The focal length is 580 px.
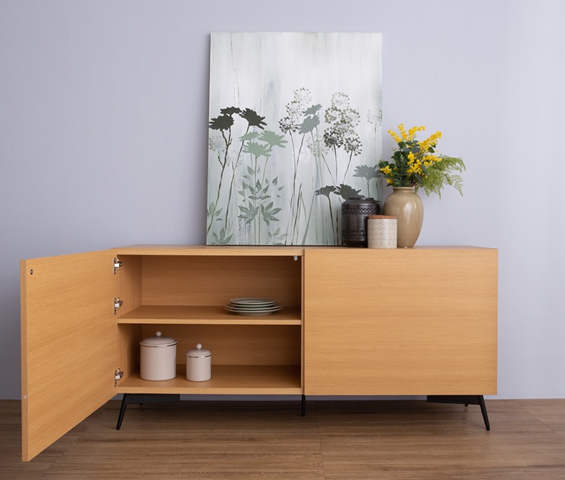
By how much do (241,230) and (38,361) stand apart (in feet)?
4.17

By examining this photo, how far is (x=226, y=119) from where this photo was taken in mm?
2789

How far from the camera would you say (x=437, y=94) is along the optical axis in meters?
2.83

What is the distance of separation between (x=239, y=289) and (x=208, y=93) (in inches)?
37.9

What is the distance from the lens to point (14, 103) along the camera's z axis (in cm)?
284

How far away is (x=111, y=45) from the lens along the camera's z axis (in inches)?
111

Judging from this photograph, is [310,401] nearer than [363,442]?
No

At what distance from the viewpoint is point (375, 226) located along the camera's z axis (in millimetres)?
2441

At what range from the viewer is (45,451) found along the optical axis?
224 centimetres

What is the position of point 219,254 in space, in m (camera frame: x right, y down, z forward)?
(-0.26, 0.06, 2.41)

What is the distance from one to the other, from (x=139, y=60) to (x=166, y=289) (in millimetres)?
1122

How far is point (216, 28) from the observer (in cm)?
282

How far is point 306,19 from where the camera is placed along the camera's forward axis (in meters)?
2.81

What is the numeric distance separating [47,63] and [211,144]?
0.90 meters

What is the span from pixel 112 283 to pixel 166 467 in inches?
29.2

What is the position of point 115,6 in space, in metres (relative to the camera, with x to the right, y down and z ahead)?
(-0.81, -1.14, 2.83)

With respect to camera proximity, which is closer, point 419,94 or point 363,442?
point 363,442

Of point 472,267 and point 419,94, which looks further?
point 419,94

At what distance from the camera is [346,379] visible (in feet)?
7.81

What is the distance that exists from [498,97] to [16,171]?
93.6 inches

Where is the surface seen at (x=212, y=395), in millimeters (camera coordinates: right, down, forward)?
(-352, 787, 2949)
